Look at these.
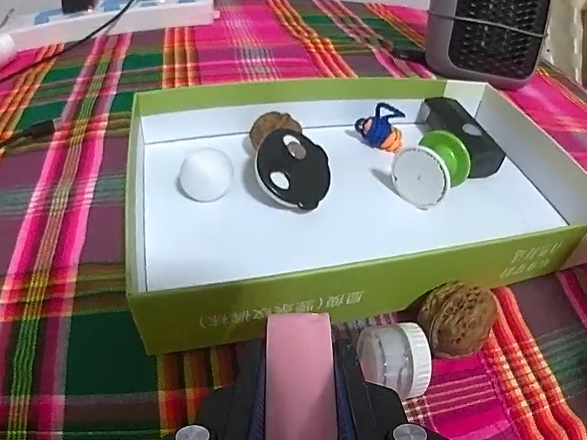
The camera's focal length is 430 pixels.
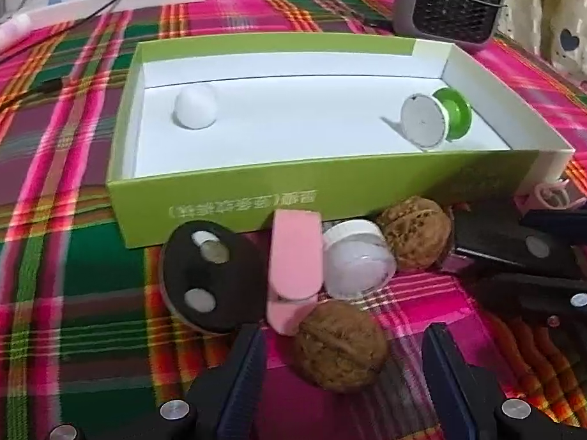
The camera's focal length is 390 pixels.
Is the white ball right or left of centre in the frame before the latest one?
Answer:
left
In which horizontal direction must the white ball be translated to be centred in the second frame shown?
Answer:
right
